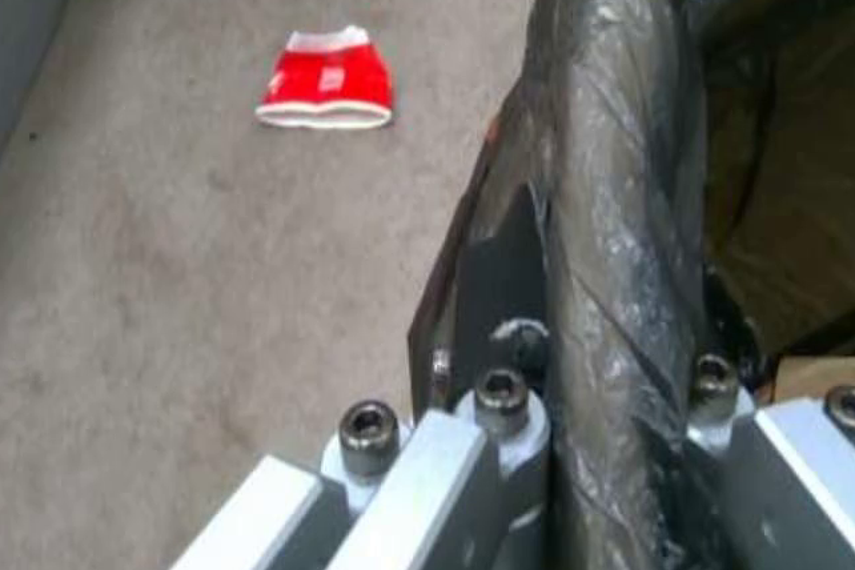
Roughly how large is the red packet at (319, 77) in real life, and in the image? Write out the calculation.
Physical size ~ 14.3 cm
Edges: (272, 77), (389, 77)
Size in pixels = 389 - 272 = 117 px
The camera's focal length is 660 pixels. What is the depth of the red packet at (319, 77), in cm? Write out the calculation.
Distance = focal length * physical size / size in pixels = 660 * 14.3 / 117 = 80.7 cm
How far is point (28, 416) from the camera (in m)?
0.55
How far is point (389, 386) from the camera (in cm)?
56.3
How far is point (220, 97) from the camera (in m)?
0.80
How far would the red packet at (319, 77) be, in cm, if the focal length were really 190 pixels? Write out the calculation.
Distance = focal length * physical size / size in pixels = 190 * 14.3 / 117 = 23.2 cm
